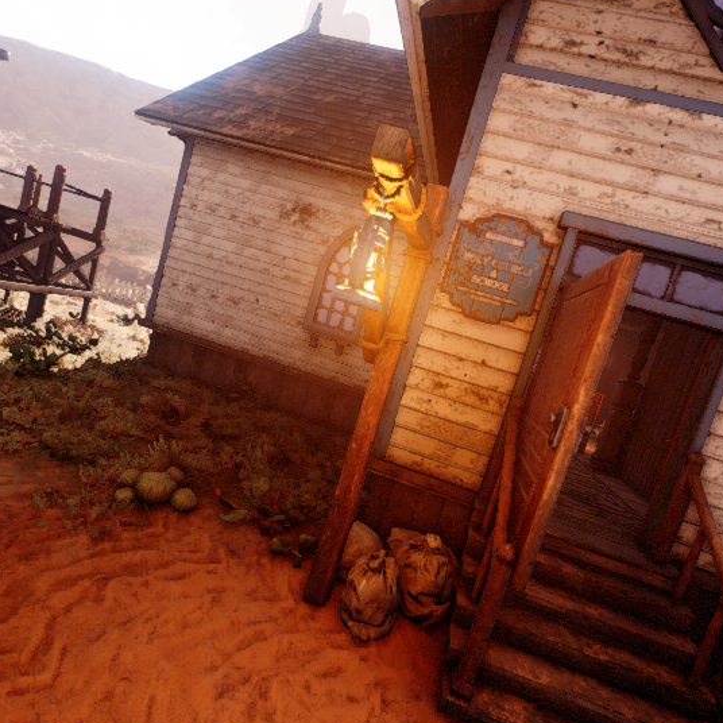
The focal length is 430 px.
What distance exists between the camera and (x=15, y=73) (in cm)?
5720

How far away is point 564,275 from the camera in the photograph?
157 inches

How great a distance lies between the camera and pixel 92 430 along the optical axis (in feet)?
18.3

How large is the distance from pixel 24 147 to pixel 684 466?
63.3m

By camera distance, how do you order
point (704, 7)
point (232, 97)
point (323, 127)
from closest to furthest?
1. point (704, 7)
2. point (323, 127)
3. point (232, 97)

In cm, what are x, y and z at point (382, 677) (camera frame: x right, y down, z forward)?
(15, 219, 290)

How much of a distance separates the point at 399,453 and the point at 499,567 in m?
1.88

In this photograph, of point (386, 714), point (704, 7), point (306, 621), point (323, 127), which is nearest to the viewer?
point (386, 714)

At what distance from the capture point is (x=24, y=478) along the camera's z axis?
418 cm

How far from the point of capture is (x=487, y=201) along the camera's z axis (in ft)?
13.7

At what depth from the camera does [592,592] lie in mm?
3394

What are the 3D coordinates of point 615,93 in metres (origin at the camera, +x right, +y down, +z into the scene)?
(2.33, -2.44, 3.89)

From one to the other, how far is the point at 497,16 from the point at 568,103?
3.84ft

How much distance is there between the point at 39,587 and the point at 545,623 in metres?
3.59

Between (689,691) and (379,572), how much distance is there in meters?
2.31

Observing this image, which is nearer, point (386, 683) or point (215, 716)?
point (215, 716)

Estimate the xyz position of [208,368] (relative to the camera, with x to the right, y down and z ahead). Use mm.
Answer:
(-3250, 178, 9475)

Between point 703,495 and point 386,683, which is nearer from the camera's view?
point 386,683

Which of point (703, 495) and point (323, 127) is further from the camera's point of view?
point (323, 127)

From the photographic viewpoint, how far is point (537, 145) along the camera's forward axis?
407 cm

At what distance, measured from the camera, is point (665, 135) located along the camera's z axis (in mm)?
3818

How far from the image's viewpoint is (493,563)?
2.76 m

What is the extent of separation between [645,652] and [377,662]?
6.73 feet
